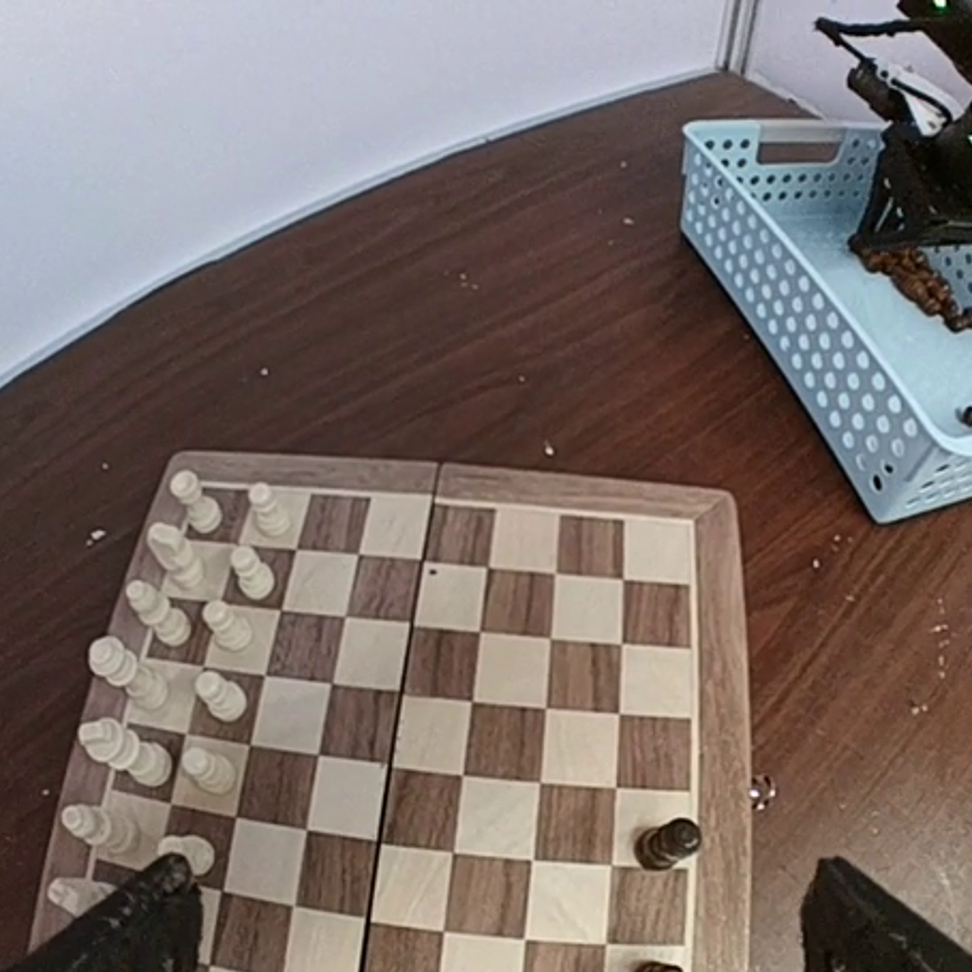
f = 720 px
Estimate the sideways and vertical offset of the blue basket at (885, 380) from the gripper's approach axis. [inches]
You'd move 7.2 in right and 1.1 in up.
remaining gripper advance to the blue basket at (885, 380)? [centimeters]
Something like 24.8 cm.
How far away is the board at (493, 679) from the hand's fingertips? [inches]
About 7.7 in straight-line.
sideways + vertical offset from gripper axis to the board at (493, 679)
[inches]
It's 0.2 in left and 3.4 in down in the gripper's frame.
